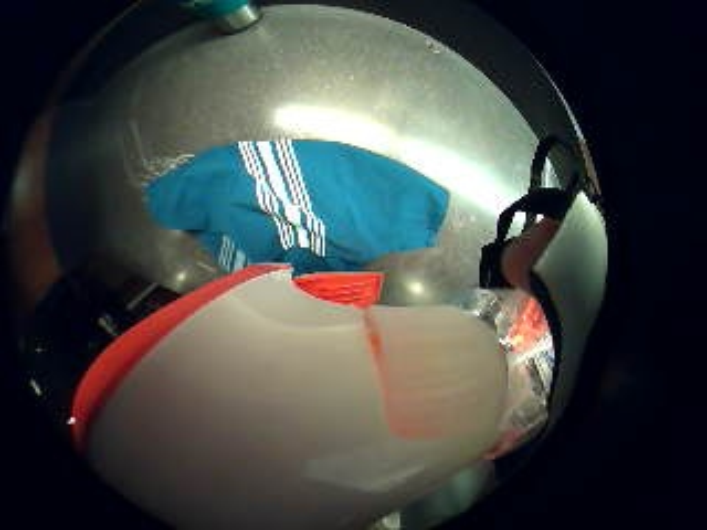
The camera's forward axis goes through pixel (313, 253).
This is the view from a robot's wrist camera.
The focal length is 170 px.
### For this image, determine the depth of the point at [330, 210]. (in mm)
216

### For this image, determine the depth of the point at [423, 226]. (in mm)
235

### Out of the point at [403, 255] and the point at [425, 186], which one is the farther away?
point at [403, 255]

